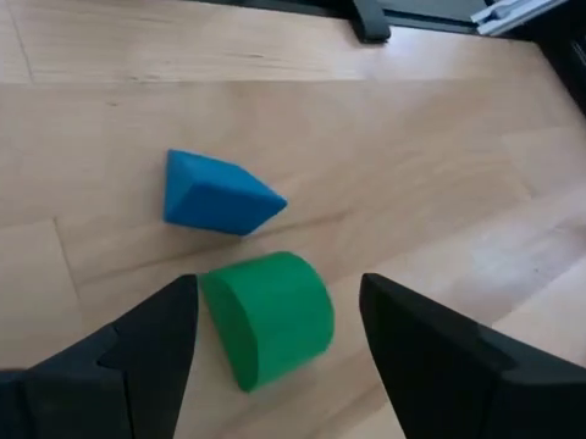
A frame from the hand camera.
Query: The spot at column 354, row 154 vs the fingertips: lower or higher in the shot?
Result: higher
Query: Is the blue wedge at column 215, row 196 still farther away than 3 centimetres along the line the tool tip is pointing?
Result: no
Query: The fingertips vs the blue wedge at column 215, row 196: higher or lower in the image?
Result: lower
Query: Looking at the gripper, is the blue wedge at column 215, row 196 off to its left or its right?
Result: left
